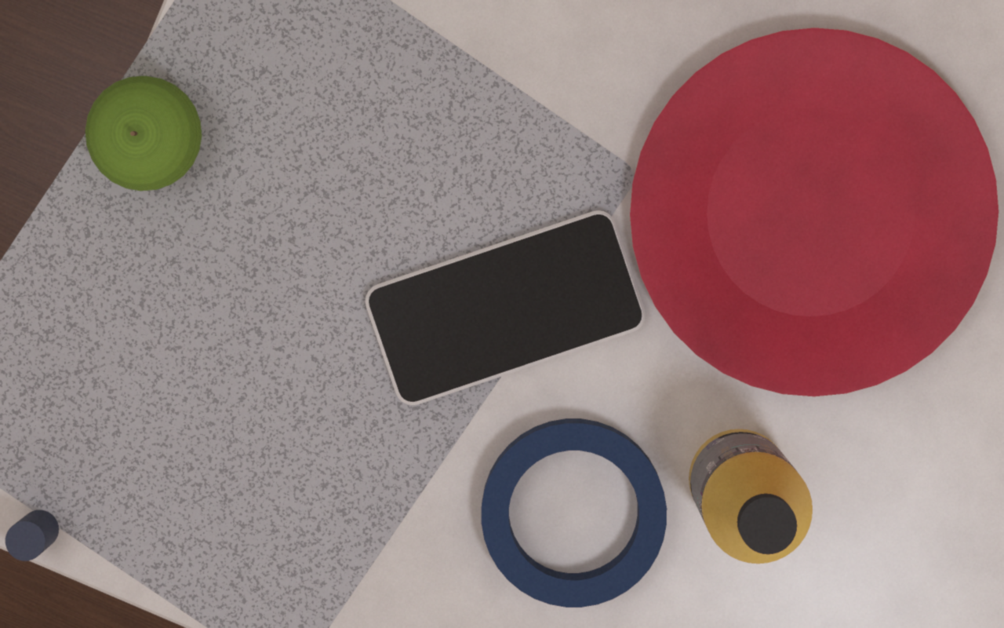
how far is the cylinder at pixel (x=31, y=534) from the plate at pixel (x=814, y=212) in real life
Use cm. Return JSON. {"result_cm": 49}
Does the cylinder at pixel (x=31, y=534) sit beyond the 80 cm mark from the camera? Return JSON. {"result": true}
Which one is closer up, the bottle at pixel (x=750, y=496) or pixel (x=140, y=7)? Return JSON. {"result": "bottle at pixel (x=750, y=496)"}
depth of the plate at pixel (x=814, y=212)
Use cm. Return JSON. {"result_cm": 143}
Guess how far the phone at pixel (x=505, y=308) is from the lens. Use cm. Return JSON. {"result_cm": 143}
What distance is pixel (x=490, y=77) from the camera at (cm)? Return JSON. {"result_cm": 143}
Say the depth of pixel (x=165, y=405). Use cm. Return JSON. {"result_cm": 145}
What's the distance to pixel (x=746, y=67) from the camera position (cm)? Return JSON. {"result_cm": 141}
